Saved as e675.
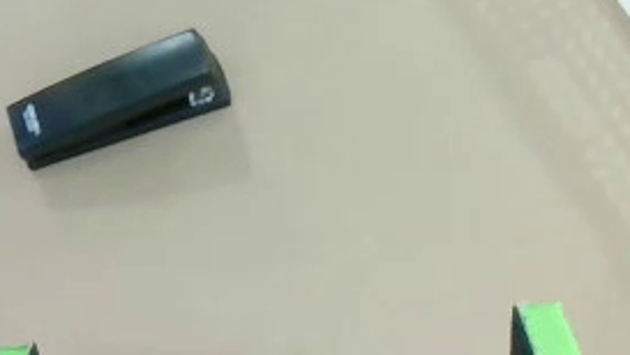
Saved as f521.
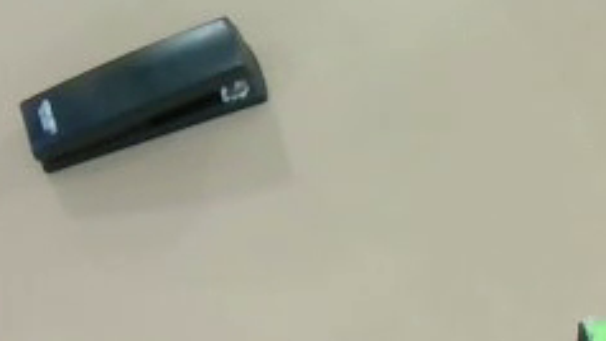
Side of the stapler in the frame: left.
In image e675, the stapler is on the left.
